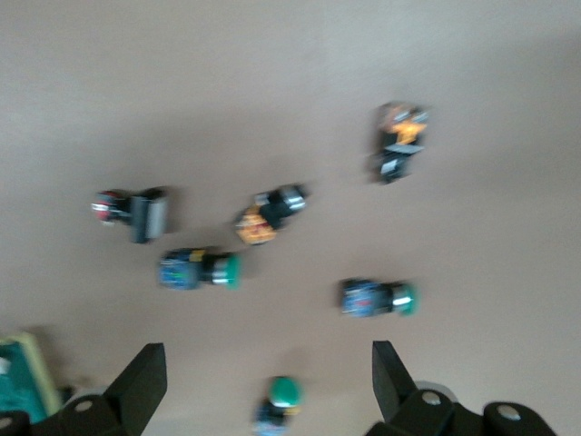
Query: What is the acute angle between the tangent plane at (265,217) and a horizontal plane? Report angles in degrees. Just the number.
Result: 1
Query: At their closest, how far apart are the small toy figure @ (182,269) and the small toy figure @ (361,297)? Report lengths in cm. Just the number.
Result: 11.4
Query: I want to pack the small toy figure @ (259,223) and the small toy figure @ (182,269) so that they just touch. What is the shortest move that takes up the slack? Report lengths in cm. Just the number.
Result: 2.1
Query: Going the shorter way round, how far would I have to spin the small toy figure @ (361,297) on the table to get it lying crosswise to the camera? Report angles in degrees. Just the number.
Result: 0
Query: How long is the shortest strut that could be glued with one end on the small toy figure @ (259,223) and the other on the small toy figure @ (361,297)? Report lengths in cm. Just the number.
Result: 10.1
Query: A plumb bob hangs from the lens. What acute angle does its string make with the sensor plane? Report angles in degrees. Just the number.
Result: 70
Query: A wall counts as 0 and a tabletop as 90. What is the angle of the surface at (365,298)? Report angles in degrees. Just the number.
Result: 78
